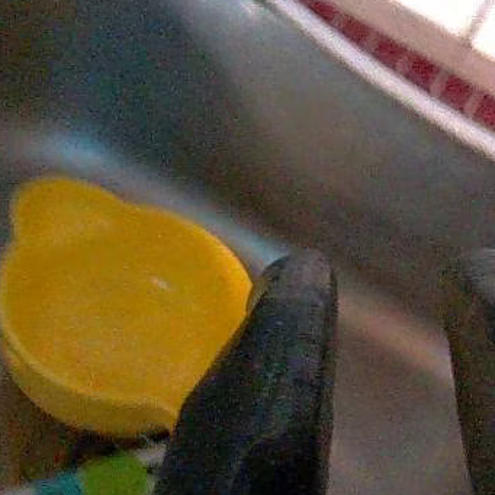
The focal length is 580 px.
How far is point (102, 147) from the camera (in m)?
0.31
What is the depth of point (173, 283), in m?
0.26
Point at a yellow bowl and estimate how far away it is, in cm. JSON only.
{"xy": [121, 298], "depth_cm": 24.7}
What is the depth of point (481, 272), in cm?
8.5
